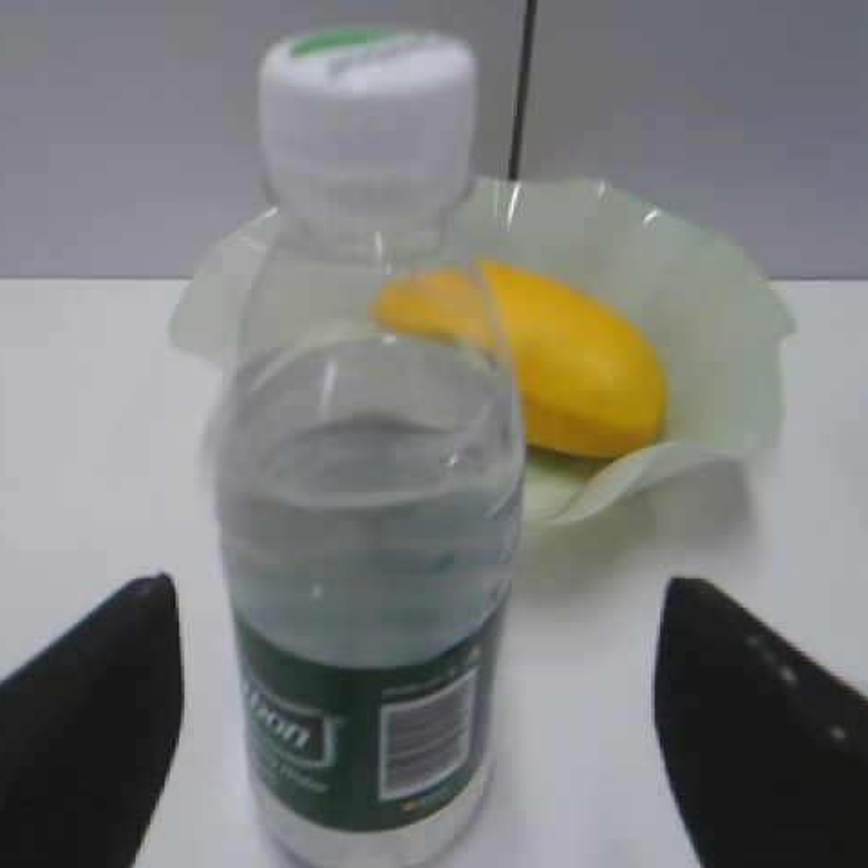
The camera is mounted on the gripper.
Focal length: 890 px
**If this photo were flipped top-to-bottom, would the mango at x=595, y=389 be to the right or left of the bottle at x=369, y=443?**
right

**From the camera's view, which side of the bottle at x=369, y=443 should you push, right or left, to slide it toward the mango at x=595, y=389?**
left

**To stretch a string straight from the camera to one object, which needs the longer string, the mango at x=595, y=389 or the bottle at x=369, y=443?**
the mango

